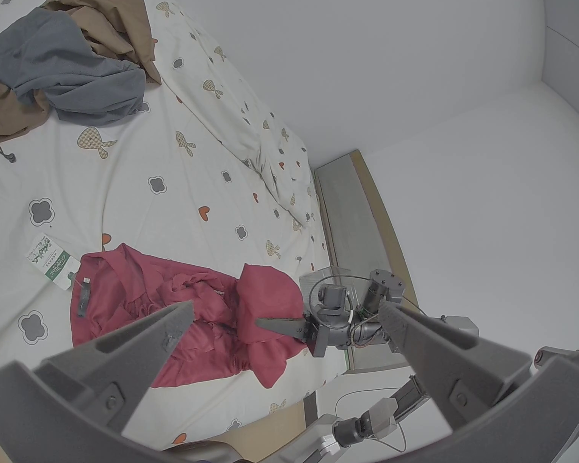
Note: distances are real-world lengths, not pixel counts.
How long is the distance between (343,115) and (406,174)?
0.650m

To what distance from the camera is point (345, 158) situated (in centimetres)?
149.5

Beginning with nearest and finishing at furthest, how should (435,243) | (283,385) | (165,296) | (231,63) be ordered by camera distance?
(165,296)
(283,385)
(231,63)
(435,243)

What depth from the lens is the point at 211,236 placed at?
494 mm

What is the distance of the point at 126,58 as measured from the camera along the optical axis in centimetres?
25.0

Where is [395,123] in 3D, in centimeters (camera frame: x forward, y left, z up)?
(126.5, -82.4, 80.6)

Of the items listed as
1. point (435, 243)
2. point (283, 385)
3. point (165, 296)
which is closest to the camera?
point (165, 296)

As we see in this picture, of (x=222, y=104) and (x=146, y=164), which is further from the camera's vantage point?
(x=222, y=104)

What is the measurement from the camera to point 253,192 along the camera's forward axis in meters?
0.728

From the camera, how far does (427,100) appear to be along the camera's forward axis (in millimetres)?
1072

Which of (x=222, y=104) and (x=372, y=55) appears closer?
(x=222, y=104)

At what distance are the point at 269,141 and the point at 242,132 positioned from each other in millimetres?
238

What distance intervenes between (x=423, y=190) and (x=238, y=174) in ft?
4.177

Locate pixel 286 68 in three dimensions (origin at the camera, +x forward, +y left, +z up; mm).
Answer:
(851, 9, 883)

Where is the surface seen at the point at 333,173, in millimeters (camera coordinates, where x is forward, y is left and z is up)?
(1507, -350, 456)

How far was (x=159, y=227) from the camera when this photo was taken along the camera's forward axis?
14.54 inches

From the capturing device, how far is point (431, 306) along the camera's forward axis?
3.189 feet

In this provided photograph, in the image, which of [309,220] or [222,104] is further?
[309,220]

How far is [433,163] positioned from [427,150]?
0.425 ft

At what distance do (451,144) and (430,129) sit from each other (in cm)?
24.2

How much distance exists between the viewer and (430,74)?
0.882m

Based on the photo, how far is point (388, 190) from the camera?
1.358m

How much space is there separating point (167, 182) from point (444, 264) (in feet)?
4.634
